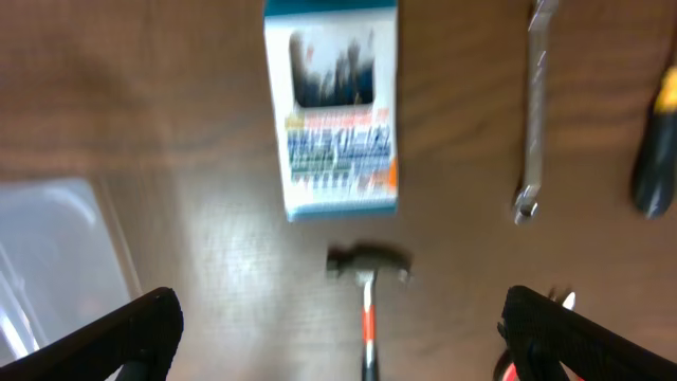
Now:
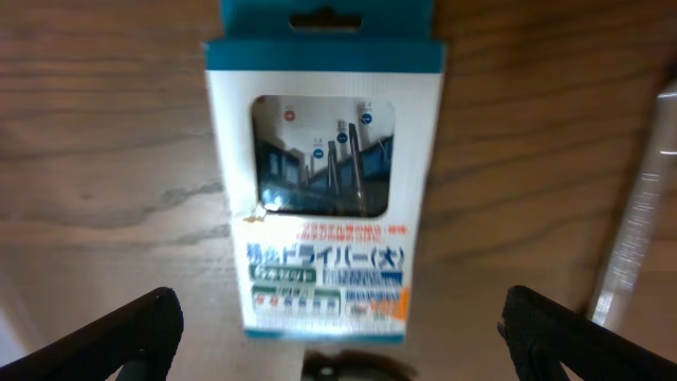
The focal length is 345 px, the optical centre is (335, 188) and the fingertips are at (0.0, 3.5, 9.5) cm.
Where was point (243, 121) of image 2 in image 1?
[285, 48]
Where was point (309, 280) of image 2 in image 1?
[329, 159]
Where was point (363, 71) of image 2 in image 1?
[353, 9]
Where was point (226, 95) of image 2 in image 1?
[274, 33]
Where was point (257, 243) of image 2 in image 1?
[295, 132]
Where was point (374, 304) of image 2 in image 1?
[374, 173]
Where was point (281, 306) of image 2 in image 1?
[311, 183]
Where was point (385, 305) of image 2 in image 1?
[381, 173]
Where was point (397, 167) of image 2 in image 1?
[377, 68]
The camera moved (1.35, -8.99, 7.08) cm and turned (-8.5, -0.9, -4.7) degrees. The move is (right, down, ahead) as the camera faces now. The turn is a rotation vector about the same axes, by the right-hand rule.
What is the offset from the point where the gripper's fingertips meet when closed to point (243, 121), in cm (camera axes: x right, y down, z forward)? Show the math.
In image 1: (285, 48)
Lens distortion: small
With the camera's turn undone = (285, 48) rotated by (8.5, 0.9, 4.7) degrees = (302, -19)
Disparity in y = -19 - 121 = -140 px
Pixels from centre = -19 - 188 = -207 px
Depth = (focal length * move down - pixels from centre * move ahead) / disparity = (345 * (-8.99) - (-207) * 7.08) / (-140) = (-3101.55 - (-1465.56)) / (-140) = -1635.99 / (-140) = 11.7 cm
Right of the camera = (x - centre x) * depth / focal length = (243 - 335) * 11.7 / 345 = -3.1 cm
Down from the camera = (y - centre y) * depth / focal length = (121 - 188) * 11.7 / 345 = -2.3 cm
Offset = (right, down, depth) - fingertips = (-3.1, -2.3, 11.7) - (0.0, 3.5, 9.5) = (-3.1, -5.8, 2.2) cm
Between the fingers? no
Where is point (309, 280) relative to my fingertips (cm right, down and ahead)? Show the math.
In image 1: (329, 159)
Lens distortion: small
With the camera's turn undone = (329, 159) rotated by (8.5, 0.9, 4.7) degrees = (339, 106)
Disparity in y = 106 - 280 = -174 px
Pixels from centre = 106 - 188 = -82 px
Depth = (focal length * move down - pixels from centre * move ahead) / disparity = (345 * (-8.99) - (-82) * 7.08) / (-174) = (-3101.55 - (-580.56)) / (-174) = -2520.99 / (-174) = 14.5 cm
Right of the camera = (x - centre x) * depth / focal length = (309 - 335) * 14.5 / 345 = -1.1 cm
Down from the camera = (y - centre y) * depth / focal length = (280 - 188) * 14.5 / 345 = 3.9 cm
Offset = (right, down, depth) - fingertips = (-1.1, 3.9, 14.5) - (0.0, 3.5, 9.5) = (-1.1, 0.4, 5.0) cm
Between the fingers? no
